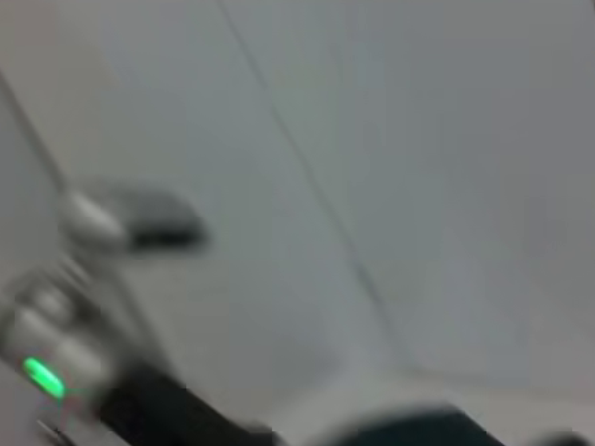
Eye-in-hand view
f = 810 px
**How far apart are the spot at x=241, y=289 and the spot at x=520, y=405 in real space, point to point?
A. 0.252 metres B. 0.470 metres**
B

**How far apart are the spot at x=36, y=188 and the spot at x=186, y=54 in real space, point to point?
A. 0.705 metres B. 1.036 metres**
A

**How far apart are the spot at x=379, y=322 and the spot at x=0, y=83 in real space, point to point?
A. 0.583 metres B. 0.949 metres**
B

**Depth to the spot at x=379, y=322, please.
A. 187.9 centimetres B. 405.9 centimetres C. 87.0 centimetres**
C

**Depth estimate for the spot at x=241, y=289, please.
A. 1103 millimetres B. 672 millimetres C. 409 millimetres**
A

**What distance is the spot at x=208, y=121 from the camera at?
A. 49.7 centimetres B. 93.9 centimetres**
B

